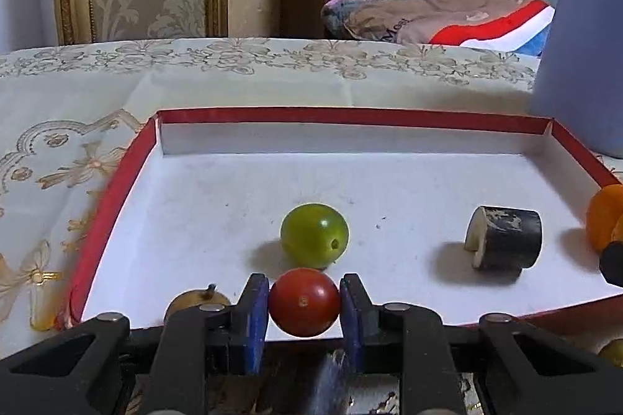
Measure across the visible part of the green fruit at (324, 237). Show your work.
Physical size: about 3.5 cm
Edge pixels: (280, 230), (348, 241)
Size in pixels = sqrt((348 - 280)^2 + (241 - 230)^2) = 69 px
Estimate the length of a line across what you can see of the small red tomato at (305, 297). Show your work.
Physical size: about 2.2 cm
Edge pixels: (300, 337), (309, 268)
Size in pixels = sqrt((309 - 300)^2 + (337 - 268)^2) = 70 px
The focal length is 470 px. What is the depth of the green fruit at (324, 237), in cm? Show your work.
Depth = focal length * physical size / size in pixels = 470 * 3.5 / 69 = 23.8 cm
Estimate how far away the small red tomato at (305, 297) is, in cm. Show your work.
Depth = focal length * physical size / size in pixels = 470 * 2.2 / 70 = 14.8 cm
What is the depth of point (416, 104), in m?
0.44
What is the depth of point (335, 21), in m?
1.12
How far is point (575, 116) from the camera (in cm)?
39.6
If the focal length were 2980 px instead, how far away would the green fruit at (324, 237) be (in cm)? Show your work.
Depth = focal length * physical size / size in pixels = 2980 * 3.5 / 69 = 151.2 cm
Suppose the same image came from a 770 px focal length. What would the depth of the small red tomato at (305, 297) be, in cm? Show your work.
Depth = focal length * physical size / size in pixels = 770 * 2.2 / 70 = 24.2 cm
